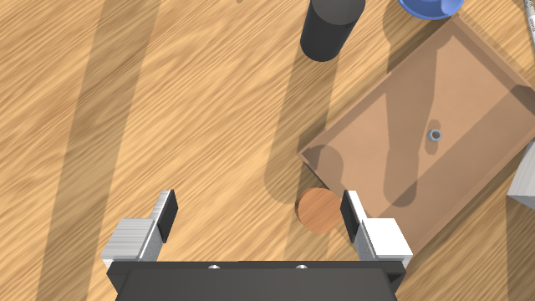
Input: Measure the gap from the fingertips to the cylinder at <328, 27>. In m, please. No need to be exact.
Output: around 0.18 metres
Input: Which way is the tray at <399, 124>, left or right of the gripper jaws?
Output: right
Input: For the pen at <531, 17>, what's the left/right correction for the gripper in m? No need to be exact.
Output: 0.33 metres to the right
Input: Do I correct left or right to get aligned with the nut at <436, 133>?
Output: right
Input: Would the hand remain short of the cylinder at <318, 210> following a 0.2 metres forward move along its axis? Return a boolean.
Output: false
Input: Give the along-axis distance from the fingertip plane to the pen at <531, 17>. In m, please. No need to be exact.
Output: around 0.24 metres
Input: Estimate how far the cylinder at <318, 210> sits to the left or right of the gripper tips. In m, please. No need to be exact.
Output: 0.06 metres to the right
